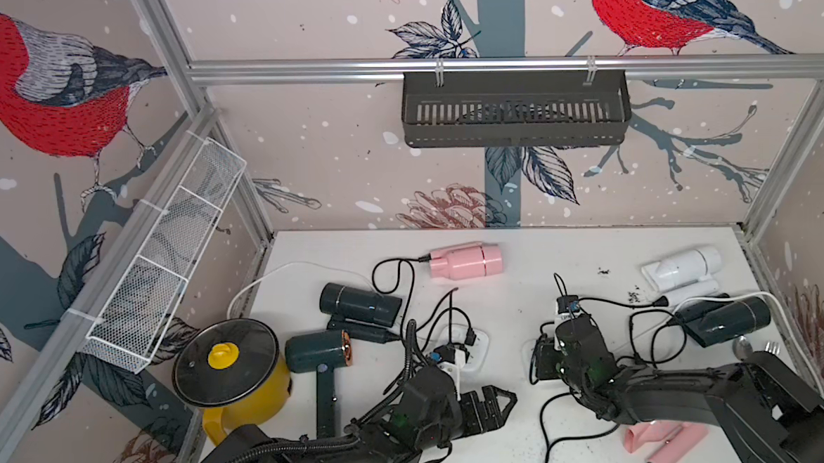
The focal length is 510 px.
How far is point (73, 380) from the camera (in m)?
0.713
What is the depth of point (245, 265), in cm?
122.4
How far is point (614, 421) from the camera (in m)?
0.732
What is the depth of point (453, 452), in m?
0.772
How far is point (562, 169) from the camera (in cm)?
115.9
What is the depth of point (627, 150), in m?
1.122
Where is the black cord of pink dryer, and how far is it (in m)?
(422, 259), 1.144 m
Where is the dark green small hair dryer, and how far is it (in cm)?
(367, 317), 103.6 cm
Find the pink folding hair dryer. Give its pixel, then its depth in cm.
(467, 260), 109.8 cm
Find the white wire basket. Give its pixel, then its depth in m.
(129, 329), 0.734 m
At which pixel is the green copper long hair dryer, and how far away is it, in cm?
(322, 352), 94.4 cm
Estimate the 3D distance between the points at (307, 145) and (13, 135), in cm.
51.2
